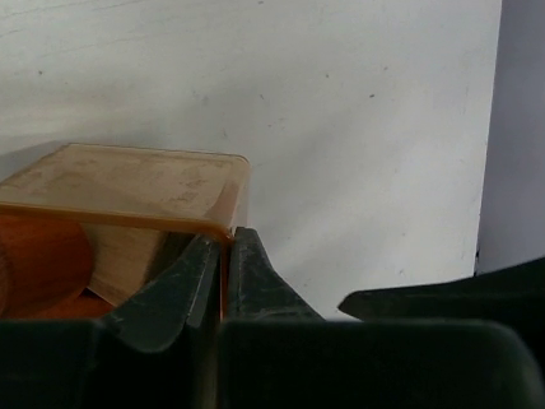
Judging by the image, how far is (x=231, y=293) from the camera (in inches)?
3.64

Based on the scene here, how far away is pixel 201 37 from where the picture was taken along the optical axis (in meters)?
0.23

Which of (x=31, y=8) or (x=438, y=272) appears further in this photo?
(x=438, y=272)

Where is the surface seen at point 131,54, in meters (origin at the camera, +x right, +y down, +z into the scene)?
(-0.059, -0.063, 0.204)

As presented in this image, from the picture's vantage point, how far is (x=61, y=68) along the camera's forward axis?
0.19 metres

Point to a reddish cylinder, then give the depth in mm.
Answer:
(9,265), 121 mm

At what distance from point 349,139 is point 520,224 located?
0.35 meters

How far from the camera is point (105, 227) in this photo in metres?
0.14

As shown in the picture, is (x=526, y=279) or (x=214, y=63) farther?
(x=214, y=63)

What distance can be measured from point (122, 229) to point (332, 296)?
10.18 inches

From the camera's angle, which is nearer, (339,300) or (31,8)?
(31,8)

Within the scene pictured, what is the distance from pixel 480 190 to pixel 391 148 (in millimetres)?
199

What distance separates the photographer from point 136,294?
0.09 metres

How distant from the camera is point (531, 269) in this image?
8.43 inches

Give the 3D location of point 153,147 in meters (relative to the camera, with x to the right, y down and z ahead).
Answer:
(-0.055, -0.026, 0.226)

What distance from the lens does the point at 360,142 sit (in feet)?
1.13

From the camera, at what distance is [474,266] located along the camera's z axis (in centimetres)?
63.0

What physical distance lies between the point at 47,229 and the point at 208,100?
12.5cm
